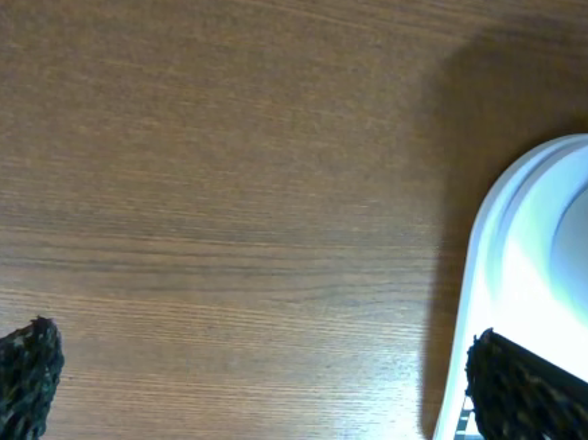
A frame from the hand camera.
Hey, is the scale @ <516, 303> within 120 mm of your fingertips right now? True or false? False.
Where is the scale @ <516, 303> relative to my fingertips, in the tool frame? Right by 142 mm, down by 93 mm and forward by 130 mm.
